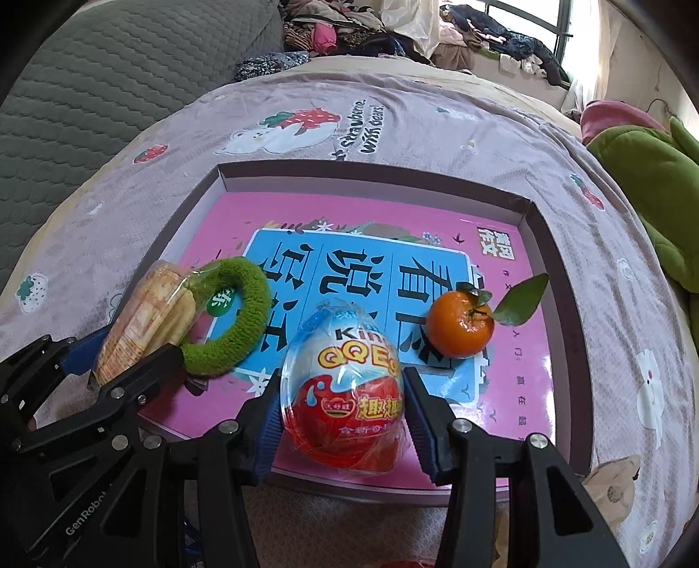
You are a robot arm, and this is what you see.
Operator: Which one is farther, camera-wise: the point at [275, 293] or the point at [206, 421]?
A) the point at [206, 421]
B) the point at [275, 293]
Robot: B
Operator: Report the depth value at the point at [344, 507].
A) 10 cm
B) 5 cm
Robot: A
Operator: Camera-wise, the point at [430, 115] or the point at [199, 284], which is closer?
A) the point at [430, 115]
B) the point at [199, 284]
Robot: B
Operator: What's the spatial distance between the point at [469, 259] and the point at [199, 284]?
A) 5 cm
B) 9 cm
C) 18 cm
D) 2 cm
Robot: C
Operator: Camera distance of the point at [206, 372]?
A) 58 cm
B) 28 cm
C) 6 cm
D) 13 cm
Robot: D
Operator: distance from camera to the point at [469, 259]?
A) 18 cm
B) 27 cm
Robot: A
